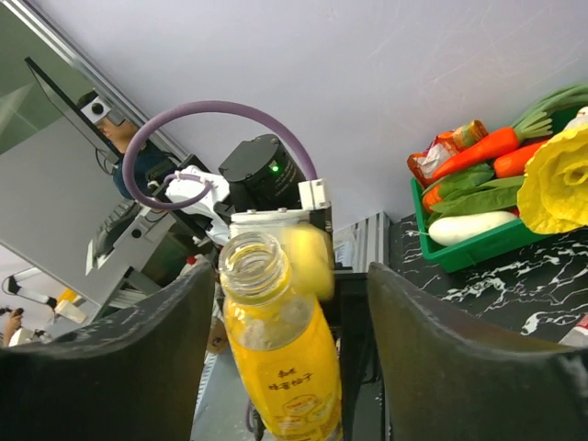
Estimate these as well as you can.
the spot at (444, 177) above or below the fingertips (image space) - Above.
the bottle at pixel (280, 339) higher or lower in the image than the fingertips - Lower.
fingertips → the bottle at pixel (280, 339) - 4 cm.
